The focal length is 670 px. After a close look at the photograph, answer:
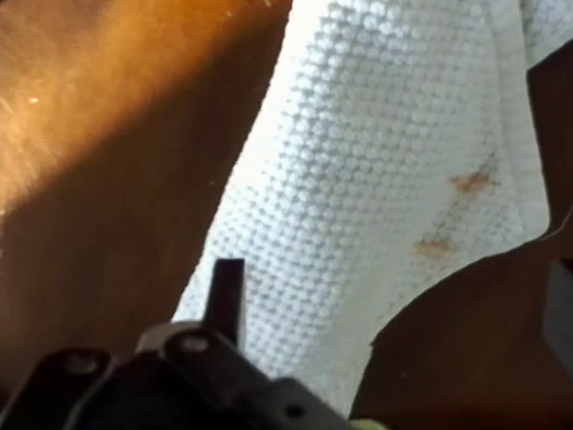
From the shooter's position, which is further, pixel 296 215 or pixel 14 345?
pixel 14 345

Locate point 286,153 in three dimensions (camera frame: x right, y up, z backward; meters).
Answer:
(0.000, 0.019, -0.208)

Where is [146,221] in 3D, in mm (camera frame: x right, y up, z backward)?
(-57, -3, -270)

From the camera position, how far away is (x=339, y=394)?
0.28 meters

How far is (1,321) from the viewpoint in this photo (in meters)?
0.30

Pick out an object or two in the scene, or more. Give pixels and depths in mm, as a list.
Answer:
- white towel (380,118): 204 mm

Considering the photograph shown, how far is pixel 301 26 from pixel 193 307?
0.11m

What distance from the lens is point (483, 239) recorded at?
265 mm

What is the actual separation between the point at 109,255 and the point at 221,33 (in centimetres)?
10.8

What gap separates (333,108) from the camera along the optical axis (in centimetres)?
20.0

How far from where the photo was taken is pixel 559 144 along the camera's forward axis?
246 millimetres

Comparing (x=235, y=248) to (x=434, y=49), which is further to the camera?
(x=235, y=248)

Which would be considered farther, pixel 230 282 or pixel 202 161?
pixel 202 161

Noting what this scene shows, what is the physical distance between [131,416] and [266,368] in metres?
0.13

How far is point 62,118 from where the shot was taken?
24.6cm

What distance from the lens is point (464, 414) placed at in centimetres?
32.6

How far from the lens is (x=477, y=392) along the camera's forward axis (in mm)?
318

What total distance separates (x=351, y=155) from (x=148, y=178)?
9.0cm
